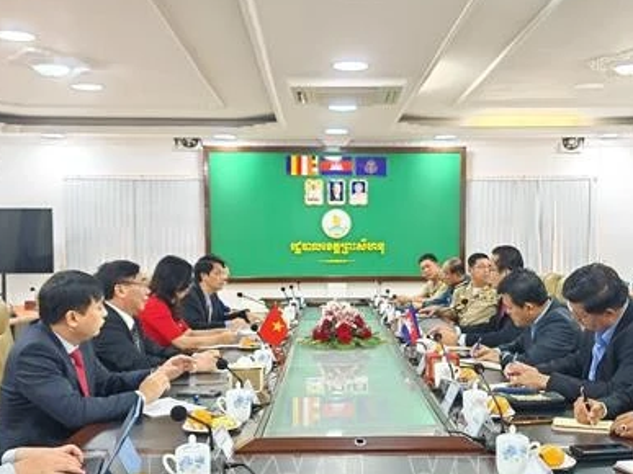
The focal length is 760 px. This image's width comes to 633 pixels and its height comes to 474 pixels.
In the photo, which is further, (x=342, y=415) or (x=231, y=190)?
(x=231, y=190)

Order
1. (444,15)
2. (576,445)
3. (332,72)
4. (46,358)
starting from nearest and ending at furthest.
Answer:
1. (576,445)
2. (46,358)
3. (444,15)
4. (332,72)

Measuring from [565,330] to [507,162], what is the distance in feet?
15.6

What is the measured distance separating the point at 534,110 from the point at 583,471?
5.51 meters

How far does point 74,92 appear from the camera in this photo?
5.75 metres

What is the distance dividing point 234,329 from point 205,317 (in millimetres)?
523

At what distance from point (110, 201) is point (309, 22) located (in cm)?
497

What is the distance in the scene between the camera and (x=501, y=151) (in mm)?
8043

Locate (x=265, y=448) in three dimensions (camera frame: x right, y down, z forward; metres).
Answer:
(-0.13, 0.56, 2.00)

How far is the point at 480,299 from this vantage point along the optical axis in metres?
5.75

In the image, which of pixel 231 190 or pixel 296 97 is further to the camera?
pixel 231 190

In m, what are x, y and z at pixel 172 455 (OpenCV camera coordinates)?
(-0.35, 0.53, 1.86)

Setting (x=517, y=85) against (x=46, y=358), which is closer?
(x=46, y=358)

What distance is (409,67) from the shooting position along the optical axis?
442 centimetres

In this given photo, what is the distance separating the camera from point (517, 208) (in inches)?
315

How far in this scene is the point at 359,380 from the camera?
3.02 m

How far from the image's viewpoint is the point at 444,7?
324 cm

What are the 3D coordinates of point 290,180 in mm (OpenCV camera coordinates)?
(-269, -586, 8033)

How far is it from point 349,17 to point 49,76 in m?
2.46

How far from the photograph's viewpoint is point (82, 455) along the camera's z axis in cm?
181

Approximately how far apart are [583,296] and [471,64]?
241 cm

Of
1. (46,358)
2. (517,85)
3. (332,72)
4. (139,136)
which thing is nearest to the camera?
(46,358)

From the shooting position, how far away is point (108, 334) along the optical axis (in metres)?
3.48
